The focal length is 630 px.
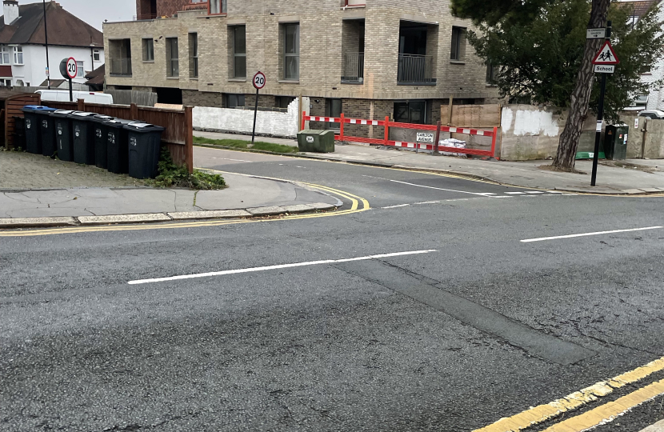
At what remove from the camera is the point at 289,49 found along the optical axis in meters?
32.3

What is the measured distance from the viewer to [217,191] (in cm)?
1352

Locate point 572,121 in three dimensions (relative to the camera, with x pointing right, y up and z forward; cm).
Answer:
(800, 315, 2102)

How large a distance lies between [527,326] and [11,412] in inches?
174

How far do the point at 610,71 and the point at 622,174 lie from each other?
562 centimetres

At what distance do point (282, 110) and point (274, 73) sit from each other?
12.3 feet

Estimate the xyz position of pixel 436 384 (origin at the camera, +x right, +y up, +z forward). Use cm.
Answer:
(79, -127, 478)

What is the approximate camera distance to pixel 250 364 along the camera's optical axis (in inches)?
195

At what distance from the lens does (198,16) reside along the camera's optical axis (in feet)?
116

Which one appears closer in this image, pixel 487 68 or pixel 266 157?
pixel 266 157

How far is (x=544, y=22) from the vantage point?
83.8 feet

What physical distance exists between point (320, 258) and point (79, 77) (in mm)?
70104

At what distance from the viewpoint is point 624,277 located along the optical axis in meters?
7.97

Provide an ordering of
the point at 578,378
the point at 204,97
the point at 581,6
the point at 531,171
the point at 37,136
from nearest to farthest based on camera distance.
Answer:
the point at 578,378, the point at 37,136, the point at 531,171, the point at 581,6, the point at 204,97

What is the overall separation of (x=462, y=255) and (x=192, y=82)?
31.1 metres

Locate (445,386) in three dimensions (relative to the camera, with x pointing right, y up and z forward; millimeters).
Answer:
(851, -1284, 4750)

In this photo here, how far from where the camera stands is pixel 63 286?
6652mm

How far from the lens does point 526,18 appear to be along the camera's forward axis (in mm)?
21234

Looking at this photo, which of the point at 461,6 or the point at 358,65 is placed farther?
the point at 358,65

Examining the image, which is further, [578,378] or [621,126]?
[621,126]

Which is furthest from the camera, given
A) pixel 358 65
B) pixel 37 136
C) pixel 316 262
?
pixel 358 65

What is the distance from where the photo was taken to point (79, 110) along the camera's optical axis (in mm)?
16547

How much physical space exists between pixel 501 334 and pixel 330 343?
1.63m
